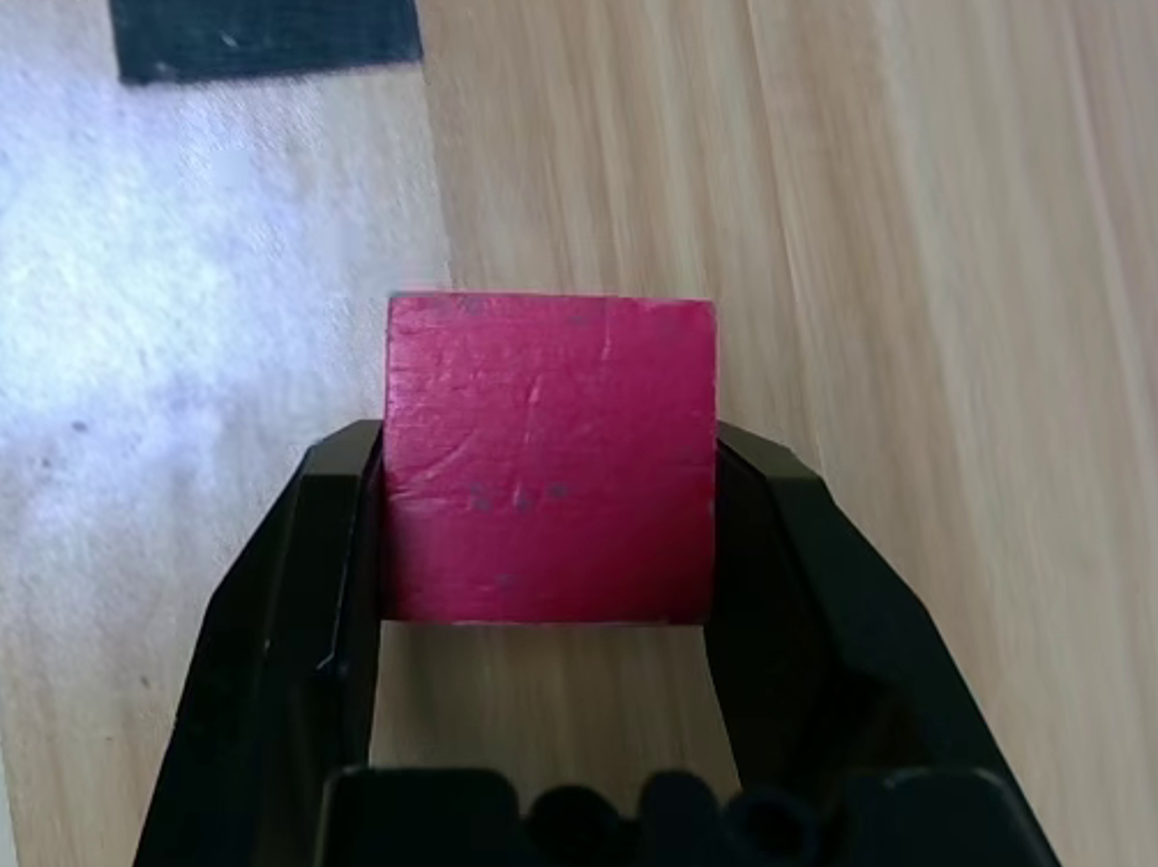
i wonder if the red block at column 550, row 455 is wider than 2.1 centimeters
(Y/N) Y.
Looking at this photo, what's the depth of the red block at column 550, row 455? 11.4 centimeters.
